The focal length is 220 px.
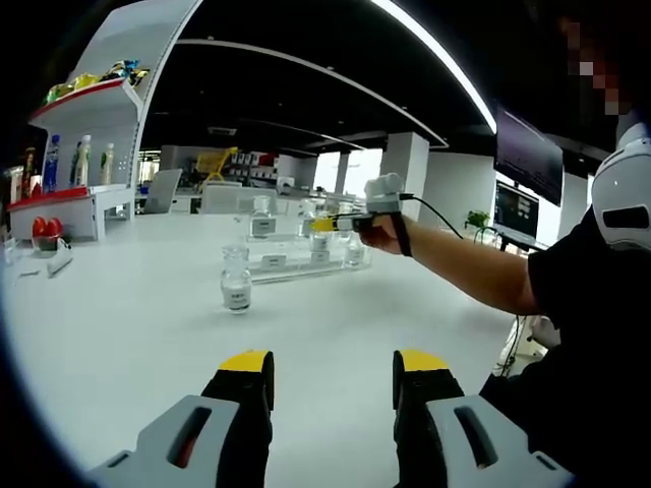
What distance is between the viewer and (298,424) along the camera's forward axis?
0.134 m

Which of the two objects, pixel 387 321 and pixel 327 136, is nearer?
pixel 387 321

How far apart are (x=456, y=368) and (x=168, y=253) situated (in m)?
0.621

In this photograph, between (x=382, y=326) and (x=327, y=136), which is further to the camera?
(x=327, y=136)

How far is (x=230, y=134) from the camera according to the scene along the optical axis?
4949mm

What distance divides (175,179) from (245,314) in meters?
1.571

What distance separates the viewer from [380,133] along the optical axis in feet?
14.912

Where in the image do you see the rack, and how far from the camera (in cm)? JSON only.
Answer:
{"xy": [297, 271], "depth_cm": 43.5}

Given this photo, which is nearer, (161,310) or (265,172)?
(161,310)

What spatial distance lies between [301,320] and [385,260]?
41.9 cm

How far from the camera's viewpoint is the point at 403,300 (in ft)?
1.319

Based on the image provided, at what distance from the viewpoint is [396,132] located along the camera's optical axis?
4291 millimetres

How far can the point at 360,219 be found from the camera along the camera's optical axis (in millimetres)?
403

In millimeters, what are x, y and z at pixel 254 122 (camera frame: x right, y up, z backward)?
(-1939, 3118, -4470)

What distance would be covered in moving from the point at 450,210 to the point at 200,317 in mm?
5249

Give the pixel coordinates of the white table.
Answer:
(122, 336)

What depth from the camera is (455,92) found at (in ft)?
7.159

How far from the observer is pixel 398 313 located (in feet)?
1.144

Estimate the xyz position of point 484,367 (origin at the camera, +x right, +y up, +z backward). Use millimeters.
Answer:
(212, -168, -208)
